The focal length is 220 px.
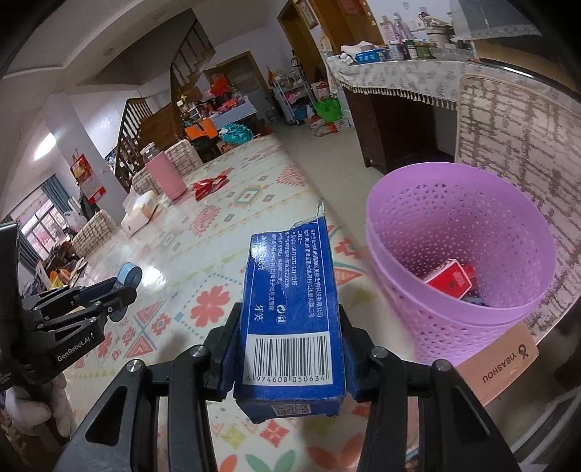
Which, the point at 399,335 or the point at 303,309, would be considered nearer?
the point at 303,309

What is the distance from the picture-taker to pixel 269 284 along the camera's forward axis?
0.365 ft

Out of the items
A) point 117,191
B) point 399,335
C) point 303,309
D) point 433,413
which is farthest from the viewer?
point 117,191

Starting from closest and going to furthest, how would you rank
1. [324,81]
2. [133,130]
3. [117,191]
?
[117,191]
[324,81]
[133,130]

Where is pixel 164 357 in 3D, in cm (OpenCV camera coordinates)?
(-13.6, 11.9, 20.1)

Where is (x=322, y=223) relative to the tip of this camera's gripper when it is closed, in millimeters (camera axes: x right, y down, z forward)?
(20, -53, 2)

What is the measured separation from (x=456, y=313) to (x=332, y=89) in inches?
71.56

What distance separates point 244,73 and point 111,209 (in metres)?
3.77

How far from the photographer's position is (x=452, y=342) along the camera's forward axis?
13.4cm

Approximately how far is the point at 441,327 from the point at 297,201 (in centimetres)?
23.7

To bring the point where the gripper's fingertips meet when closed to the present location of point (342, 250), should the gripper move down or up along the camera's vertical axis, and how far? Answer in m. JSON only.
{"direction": "up", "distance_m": 0.037}

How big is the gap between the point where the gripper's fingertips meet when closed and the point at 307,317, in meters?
0.03

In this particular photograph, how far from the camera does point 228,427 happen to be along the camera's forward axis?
12.8 cm

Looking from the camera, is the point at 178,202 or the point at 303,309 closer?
the point at 303,309

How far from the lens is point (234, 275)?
9.79 inches

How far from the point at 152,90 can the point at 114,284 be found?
5681 millimetres

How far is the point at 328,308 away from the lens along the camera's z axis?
98 millimetres

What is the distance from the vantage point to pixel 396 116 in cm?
113.7

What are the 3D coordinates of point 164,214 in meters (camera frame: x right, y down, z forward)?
(-0.332, -0.097, 0.536)

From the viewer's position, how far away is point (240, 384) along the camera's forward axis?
0.254ft

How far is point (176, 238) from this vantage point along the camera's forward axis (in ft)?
1.29

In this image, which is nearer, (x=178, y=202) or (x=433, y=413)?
(x=433, y=413)

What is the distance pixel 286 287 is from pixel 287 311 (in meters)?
0.01

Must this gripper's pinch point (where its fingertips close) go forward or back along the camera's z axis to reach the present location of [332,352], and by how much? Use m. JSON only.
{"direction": "back", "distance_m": 0.046}

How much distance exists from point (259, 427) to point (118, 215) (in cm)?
337.2

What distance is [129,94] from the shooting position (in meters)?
3.27

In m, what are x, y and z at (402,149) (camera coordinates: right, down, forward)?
(0.826, -0.717, 1.314)
